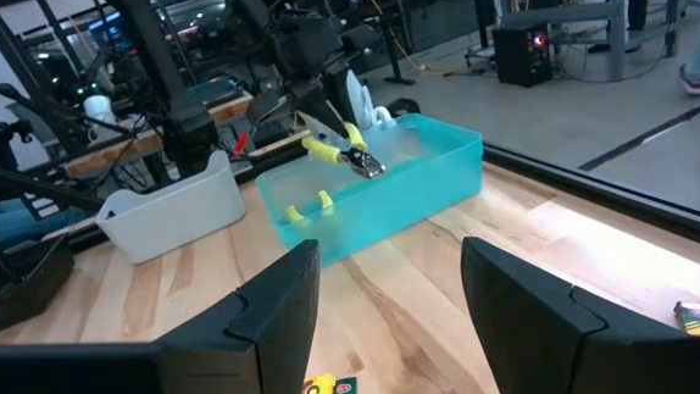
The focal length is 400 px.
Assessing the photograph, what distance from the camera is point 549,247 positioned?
13.83 inches

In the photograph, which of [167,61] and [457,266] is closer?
[457,266]

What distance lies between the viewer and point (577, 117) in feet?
8.327

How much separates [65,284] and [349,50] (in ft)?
1.752

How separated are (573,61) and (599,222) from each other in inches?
140.97

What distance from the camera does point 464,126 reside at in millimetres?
3013

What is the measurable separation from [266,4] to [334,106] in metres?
0.138

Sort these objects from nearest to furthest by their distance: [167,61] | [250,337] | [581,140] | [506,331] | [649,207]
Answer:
[250,337] < [506,331] < [649,207] < [167,61] < [581,140]

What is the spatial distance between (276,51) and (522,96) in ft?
10.296

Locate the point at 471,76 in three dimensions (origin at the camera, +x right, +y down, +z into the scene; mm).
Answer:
(1278, -1271, 4144)

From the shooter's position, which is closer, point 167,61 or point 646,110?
point 167,61

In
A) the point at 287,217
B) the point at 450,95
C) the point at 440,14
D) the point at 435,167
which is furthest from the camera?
the point at 440,14

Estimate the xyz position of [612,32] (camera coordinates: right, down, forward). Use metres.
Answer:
(1.885, -1.180, 2.770)

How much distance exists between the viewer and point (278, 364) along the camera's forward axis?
0.070 m

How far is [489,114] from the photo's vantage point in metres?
3.055

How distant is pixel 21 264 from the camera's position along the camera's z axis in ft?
2.136

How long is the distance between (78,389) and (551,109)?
317.2 cm

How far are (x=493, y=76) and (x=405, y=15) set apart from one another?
1.224 m

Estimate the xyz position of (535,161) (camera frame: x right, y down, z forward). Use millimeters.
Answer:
(224, -43, 472)

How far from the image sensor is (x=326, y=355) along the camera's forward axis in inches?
12.72

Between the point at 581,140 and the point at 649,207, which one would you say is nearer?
the point at 649,207

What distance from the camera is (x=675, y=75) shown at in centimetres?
265.4

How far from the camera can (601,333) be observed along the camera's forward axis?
0.196ft
